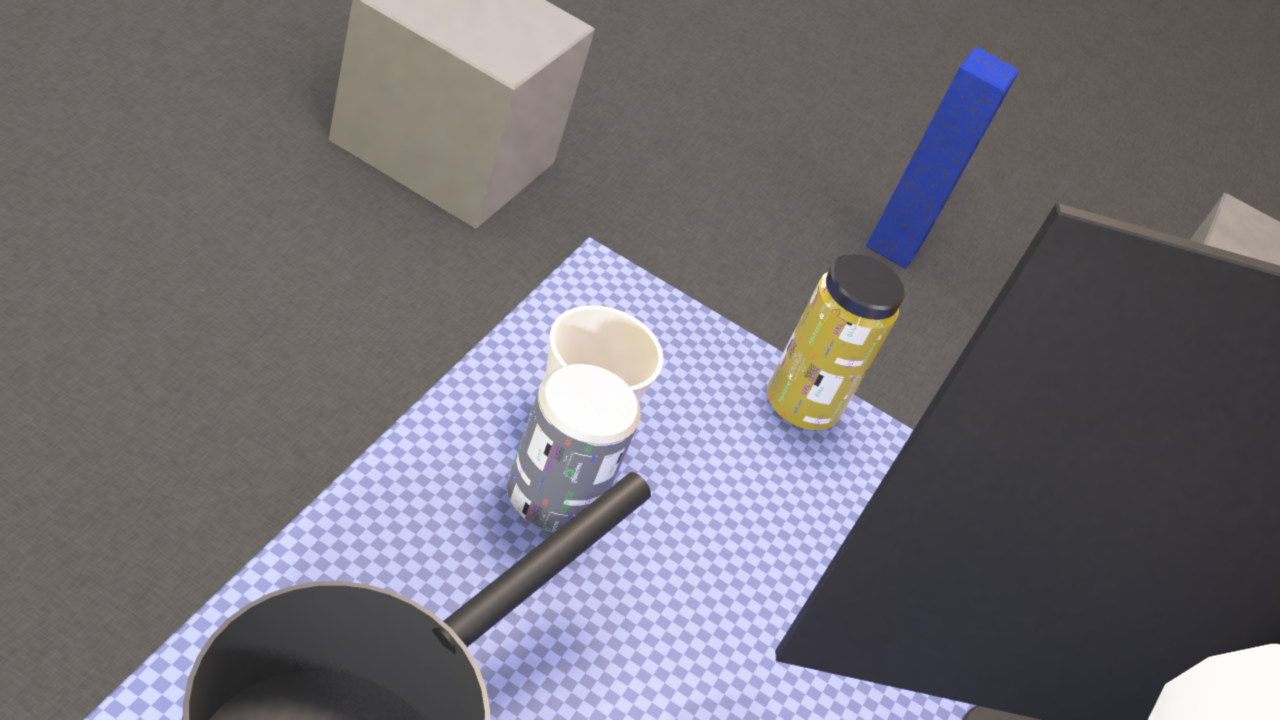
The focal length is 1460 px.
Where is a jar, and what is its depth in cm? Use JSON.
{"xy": [835, 341], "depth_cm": 114.4}
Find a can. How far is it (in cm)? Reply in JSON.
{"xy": [571, 444], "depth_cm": 99.7}
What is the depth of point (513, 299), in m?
2.302
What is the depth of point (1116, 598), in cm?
82.5
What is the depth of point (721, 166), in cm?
271.3
